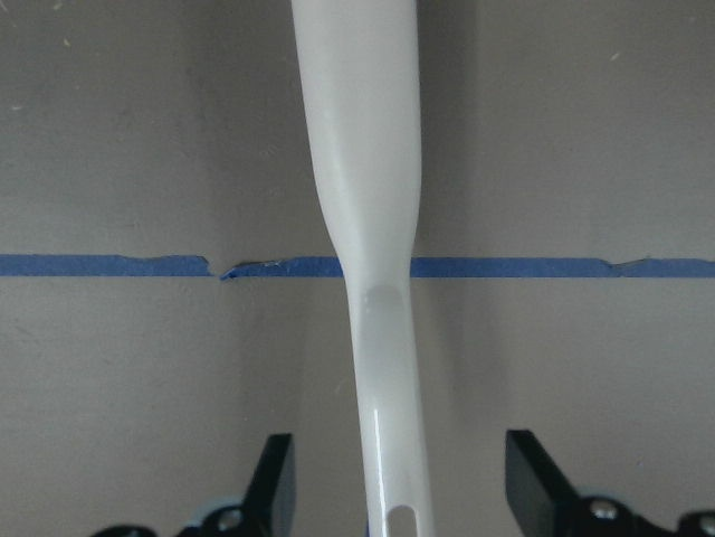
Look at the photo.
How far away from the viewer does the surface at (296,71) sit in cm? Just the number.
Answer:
21.2
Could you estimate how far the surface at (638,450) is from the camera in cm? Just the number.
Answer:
28.5
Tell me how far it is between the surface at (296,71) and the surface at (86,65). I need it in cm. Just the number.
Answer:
8.3
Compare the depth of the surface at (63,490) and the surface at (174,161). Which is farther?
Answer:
surface at (63,490)
